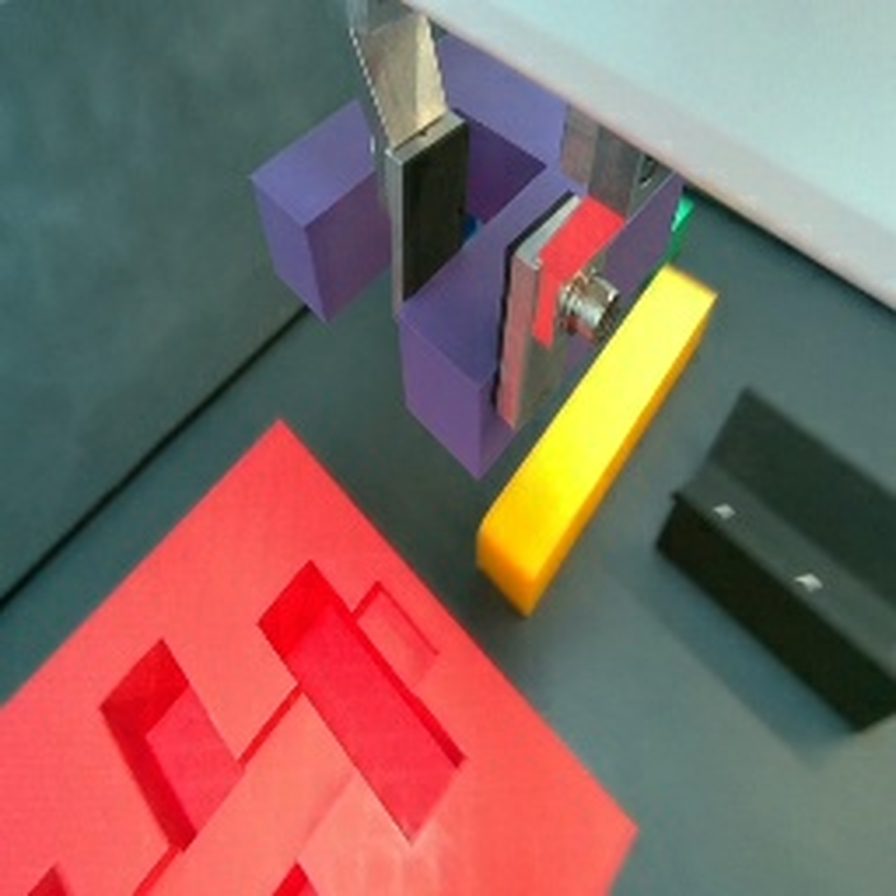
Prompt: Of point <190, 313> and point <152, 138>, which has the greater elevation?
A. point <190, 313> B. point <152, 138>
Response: B. point <152, 138>

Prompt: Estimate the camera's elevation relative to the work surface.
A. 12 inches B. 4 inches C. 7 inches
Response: A. 12 inches

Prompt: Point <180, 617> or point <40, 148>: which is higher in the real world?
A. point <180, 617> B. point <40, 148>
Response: B. point <40, 148>

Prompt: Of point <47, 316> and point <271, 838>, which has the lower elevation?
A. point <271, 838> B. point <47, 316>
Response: A. point <271, 838>

